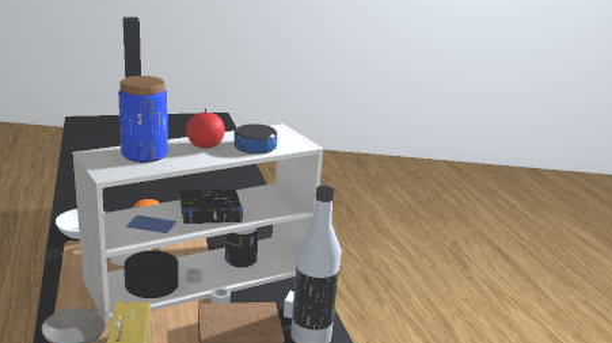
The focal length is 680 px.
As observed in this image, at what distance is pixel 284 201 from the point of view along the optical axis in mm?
1455

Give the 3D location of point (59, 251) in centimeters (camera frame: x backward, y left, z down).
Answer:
(-147.2, 55.4, 17.9)

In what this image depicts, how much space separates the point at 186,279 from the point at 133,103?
40.0cm

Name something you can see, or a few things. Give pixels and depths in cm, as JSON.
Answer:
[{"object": "jar", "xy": [242, 247], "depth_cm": 142.8}, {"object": "box", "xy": [211, 206], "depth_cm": 134.0}]

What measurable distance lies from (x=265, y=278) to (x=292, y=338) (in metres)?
0.200

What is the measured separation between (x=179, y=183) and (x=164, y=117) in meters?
0.655

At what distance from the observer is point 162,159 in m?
1.258

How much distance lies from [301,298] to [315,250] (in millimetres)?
103

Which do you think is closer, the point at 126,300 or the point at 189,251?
the point at 126,300

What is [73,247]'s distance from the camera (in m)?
1.493

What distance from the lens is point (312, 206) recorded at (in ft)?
4.646

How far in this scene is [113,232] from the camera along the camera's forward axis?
1267 mm

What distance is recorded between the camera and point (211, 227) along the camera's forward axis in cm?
131.9

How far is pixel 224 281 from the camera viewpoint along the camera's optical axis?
1.397 meters

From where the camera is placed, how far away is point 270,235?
1625 millimetres

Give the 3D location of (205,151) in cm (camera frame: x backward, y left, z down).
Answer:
(-131.2, 19.6, -3.9)
